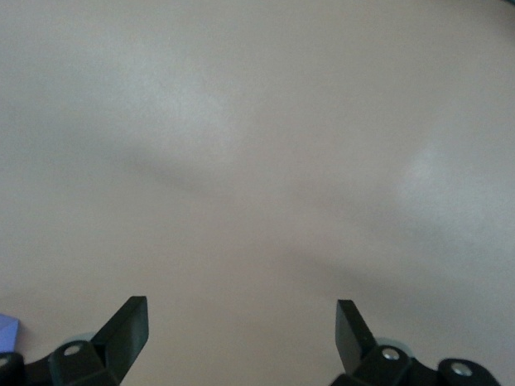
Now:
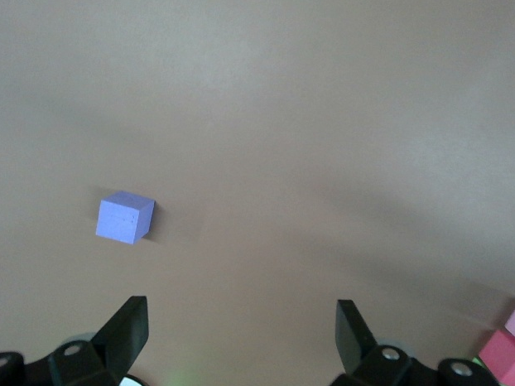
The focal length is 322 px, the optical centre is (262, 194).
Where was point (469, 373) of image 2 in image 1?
on the gripper
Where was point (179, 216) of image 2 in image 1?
[47, 340]
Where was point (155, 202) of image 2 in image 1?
[17, 323]
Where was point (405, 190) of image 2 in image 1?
[326, 311]
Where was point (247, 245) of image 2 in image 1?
[134, 377]
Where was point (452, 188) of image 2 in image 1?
[386, 309]
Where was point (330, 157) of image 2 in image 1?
[229, 271]
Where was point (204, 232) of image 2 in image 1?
hidden
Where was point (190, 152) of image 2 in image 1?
[57, 263]
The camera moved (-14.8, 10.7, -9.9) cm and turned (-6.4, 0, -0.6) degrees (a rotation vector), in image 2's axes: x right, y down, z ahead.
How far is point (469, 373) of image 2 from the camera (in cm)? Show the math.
Match in image 1: it moves with the camera, so can't triangulate
Depth by eye ≈ 9.4 cm
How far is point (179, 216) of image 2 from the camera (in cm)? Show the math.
Match in image 1: (47, 340)
Lens distortion: small
With the camera's turn undone = (47, 340) rotated by (6.4, 0, 0.6) degrees = (55, 296)
Parallax in x = 55 − 179 = -124 px
Pixels from centre = 55 − 262 = -207 px
Depth = (focal length × move right − pixels from centre × move ahead) / parallax = (322 × (-14.8) − (-207) × (-9.9)) / (-124) = (-4765.6 − 2049.3) / (-124) = -6814.9 / (-124) = 55.0 cm
